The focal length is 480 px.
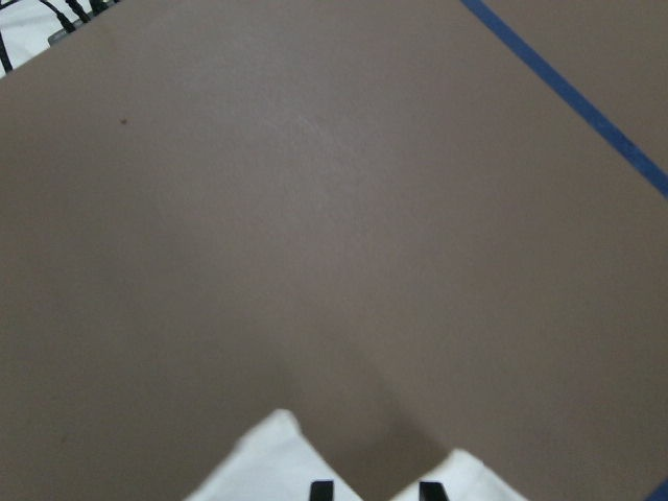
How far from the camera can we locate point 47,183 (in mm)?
280

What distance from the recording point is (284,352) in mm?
241

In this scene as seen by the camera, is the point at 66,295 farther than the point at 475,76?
No

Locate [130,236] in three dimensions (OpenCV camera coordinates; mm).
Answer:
(-113, -7, 267)

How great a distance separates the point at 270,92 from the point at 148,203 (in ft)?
0.32

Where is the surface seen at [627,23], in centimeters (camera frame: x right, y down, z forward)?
(17.5, -13.5, 28.7)

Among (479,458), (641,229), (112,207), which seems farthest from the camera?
(112,207)

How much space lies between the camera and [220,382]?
0.24 meters

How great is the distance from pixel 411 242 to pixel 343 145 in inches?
2.71

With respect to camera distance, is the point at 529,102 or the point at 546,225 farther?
the point at 529,102

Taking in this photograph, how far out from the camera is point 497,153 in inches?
10.53

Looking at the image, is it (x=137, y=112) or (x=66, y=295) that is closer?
(x=66, y=295)

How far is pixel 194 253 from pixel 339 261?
7.9 cm

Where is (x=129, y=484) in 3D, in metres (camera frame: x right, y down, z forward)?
(-0.097, 0.112, 0.228)

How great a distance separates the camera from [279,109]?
28.5 centimetres

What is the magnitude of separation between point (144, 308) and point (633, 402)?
0.24m

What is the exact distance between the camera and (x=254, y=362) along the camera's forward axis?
0.791 ft

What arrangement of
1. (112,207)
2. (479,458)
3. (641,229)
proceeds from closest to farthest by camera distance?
(479,458)
(641,229)
(112,207)

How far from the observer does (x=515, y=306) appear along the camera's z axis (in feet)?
0.79

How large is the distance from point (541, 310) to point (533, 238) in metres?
0.04

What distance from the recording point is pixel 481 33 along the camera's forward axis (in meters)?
0.29

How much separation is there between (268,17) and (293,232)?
0.479ft

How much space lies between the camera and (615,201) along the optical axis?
0.837 ft
